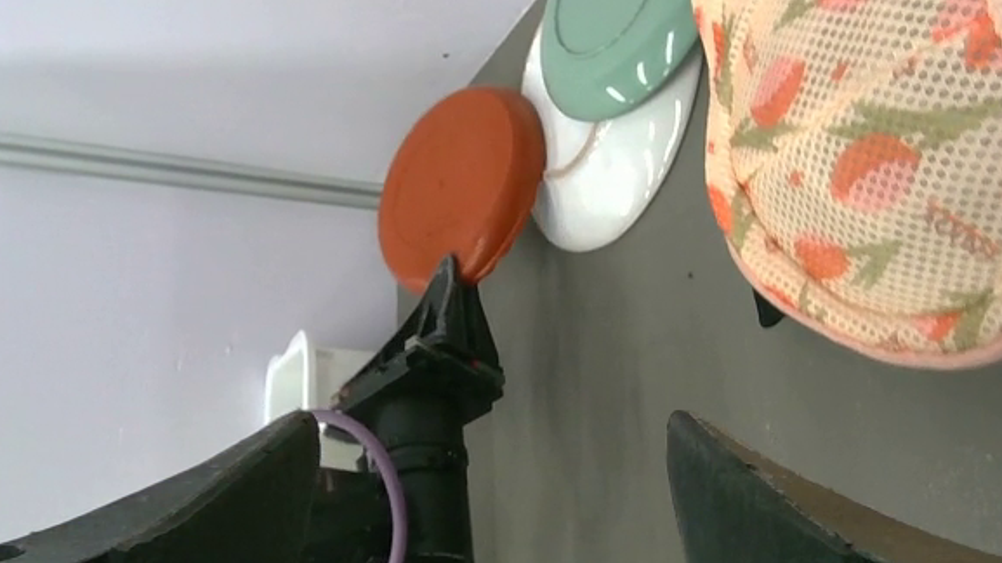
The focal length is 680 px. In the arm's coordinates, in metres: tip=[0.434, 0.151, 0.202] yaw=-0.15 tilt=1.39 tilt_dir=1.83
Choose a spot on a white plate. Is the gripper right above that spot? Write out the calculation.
White plate: pixel (606, 169)
Spot straight below the gripper: (990, 452)
Offset right in the picture ≈ -0.180 m
Offset up in the picture ≈ 0.183 m
Picture right, in the arm's axes = (cos(yaw), sin(yaw)) = (cos(-0.15), sin(-0.15)) = (0.989, -0.149)
Picture up, in the arm's axes = (-sin(yaw), cos(yaw)) = (0.149, 0.989)
Move = offset right · picture right + offset up · picture up = -0.180 · (0.989, -0.149) + 0.183 · (0.149, 0.989) = (-0.151, 0.208) m
New position = tip + move = (0.434, 0.151) + (-0.151, 0.208) = (0.283, 0.359) m
Length of the move = √((-0.151)² + 0.208²) = 0.257 m
Lined up (within 0.02 m)? 0.257 ≥ 0.02, so no
